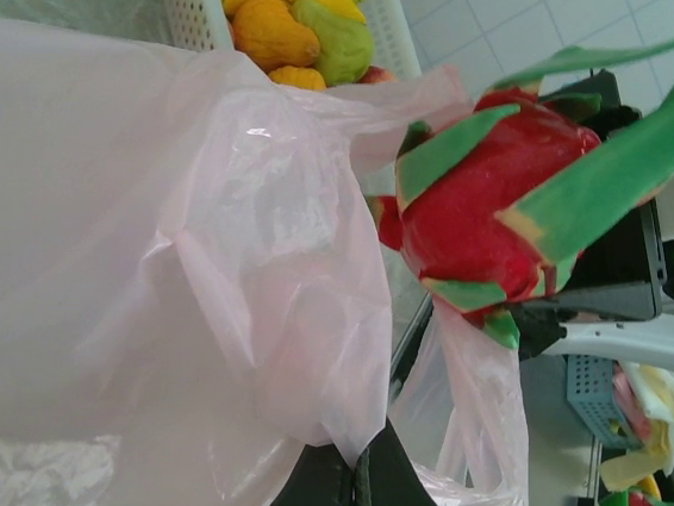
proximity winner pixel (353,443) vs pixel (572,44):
pixel (353,443)
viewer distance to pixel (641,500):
96 cm
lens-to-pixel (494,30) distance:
65 cm
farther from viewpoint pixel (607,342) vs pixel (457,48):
pixel (457,48)
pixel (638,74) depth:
61 cm
